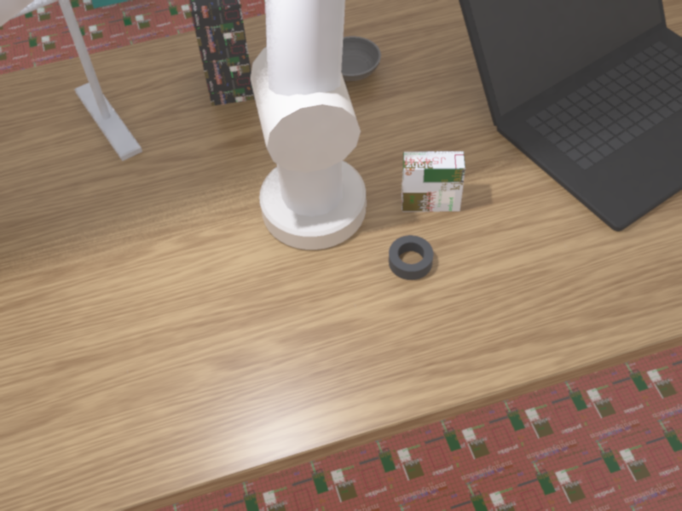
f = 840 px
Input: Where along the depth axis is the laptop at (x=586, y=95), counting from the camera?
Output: 1157 mm
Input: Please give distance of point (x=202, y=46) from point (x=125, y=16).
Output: 1808 mm
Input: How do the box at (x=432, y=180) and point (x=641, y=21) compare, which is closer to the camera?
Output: the box at (x=432, y=180)
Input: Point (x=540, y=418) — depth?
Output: 1882 mm
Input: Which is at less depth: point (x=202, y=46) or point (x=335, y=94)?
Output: point (x=335, y=94)
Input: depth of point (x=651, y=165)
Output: 1080 mm
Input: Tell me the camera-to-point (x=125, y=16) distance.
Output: 2752 mm
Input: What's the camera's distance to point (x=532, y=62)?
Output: 1132 mm
